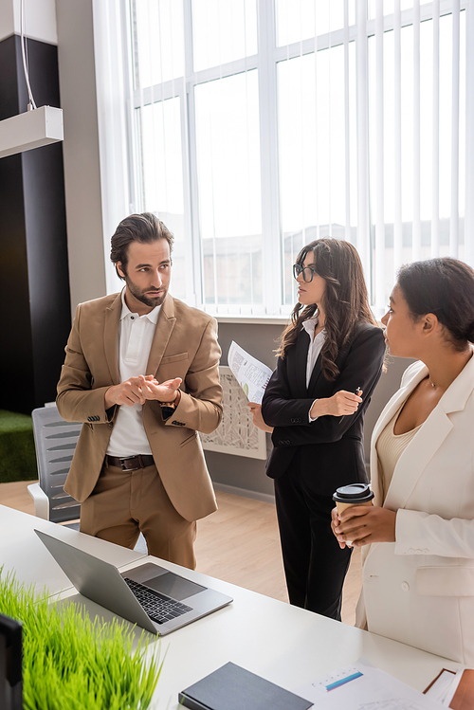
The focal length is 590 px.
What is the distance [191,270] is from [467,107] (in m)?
2.23

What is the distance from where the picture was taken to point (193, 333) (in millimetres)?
2094

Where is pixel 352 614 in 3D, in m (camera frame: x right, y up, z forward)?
(0.52, -1.18, 2.69)

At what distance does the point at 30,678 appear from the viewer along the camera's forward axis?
0.84m

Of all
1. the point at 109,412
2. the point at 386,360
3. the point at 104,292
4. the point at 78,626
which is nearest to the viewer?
the point at 78,626

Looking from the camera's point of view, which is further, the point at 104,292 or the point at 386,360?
the point at 104,292

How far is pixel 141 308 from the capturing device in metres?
2.13

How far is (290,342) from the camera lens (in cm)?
226

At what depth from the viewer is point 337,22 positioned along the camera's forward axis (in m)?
3.54

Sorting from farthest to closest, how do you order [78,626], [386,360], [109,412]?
[386,360] → [109,412] → [78,626]

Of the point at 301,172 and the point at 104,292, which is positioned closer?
the point at 301,172

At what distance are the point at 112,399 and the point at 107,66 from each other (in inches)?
151

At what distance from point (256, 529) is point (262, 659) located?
2.69m

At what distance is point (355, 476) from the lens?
6.75 feet

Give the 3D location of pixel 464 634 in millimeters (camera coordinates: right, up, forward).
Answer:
(479, -588, 1241)

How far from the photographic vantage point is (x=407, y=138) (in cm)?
329

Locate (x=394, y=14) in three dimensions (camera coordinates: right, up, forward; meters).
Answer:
(0.86, 1.86, 3.22)

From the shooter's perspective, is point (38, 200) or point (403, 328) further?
point (38, 200)

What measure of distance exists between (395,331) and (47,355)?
4.47 meters

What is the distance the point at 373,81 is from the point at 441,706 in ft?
10.7

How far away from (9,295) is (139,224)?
3.82m

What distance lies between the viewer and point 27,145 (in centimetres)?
205

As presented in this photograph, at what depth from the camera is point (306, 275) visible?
7.08 ft
